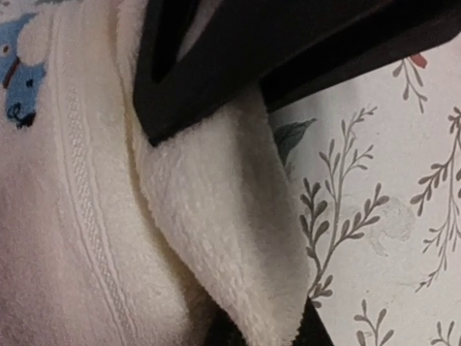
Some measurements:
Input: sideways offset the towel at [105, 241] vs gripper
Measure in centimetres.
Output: 4.8 centimetres to the left
